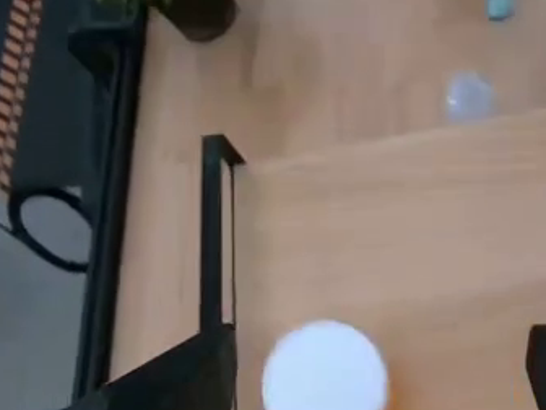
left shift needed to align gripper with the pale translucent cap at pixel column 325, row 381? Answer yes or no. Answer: yes
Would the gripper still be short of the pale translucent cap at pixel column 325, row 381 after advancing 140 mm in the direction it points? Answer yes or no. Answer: no
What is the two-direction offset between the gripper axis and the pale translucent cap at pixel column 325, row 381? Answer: left: 13 mm and down: 48 mm
